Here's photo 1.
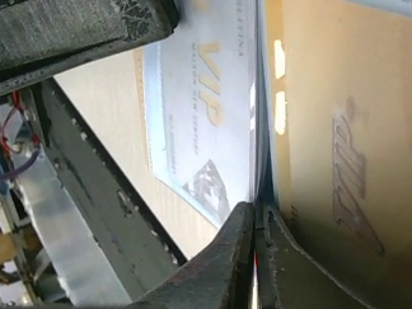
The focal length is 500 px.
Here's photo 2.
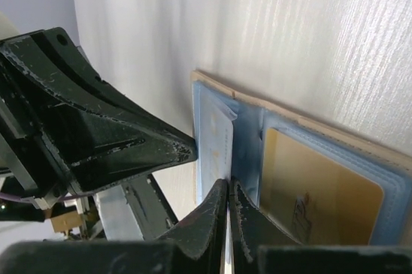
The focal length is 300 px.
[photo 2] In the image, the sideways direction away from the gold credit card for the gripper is left.
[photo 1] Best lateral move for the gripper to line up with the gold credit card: right.
